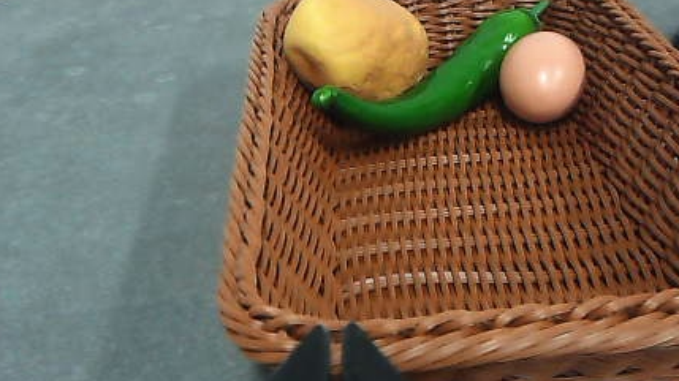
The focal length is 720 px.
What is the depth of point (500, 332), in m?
0.197
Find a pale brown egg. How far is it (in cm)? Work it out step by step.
Pixel: (545, 76)
Endpoints: (521, 119), (562, 35)
Size in pixels = √((562 - 521)² + (119 - 35)²) = 93 px
Actual size ≈ 4.9 cm
Depth = focal length · actual size / size in pixels = 720 · 4.9 / 93 = 37.9 cm
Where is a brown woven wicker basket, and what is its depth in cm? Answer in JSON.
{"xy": [481, 347], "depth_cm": 19.5}
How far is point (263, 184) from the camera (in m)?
0.269
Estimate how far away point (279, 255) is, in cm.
25.4
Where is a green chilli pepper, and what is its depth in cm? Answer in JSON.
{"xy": [436, 86], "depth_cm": 37.9}
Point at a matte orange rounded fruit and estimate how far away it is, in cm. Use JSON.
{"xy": [356, 41], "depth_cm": 34.9}
